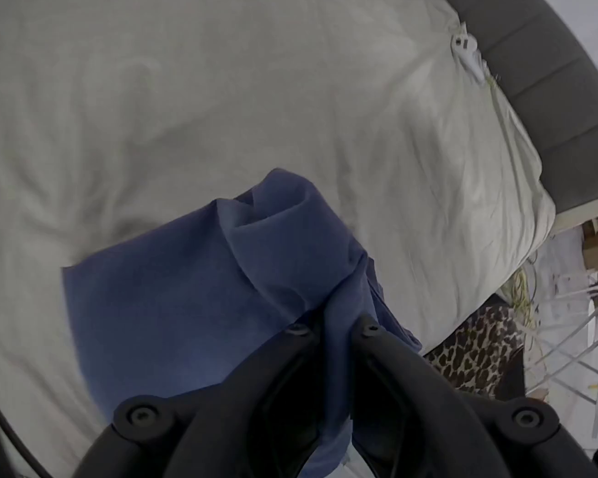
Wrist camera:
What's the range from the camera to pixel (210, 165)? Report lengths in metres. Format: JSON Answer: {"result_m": 0.203}
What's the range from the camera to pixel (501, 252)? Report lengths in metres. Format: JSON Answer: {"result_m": 0.342}
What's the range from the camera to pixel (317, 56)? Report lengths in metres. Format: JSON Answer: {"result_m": 0.265}
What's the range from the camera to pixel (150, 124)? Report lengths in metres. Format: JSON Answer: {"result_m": 0.186}
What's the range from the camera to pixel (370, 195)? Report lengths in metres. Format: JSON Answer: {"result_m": 0.258}
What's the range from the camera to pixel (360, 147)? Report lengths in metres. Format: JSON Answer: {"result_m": 0.264}
